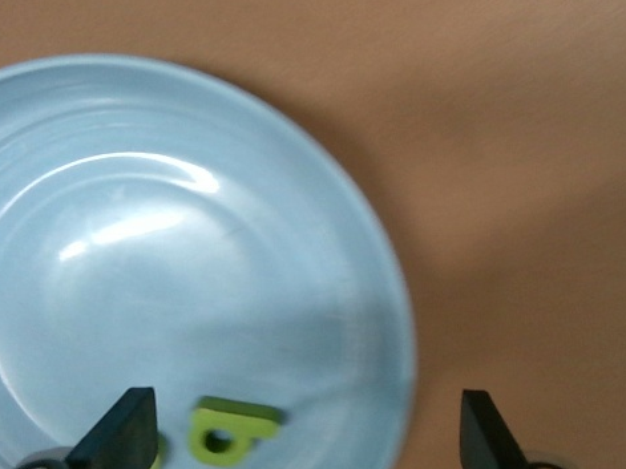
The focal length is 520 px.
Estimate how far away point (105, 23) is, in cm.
18.1
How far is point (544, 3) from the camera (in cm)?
17.6
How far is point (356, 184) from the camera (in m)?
0.187
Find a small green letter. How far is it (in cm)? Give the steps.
Location: (233, 431)
Edge pixels: (189, 428), (264, 439)
Apparent size = sqrt((264 - 189)^2 + (439 - 428)^2) = 76 px
Physical size: about 2.8 cm
Depth = focal length * physical size / apparent size = 520 * 2.8 / 76 = 19.2 cm
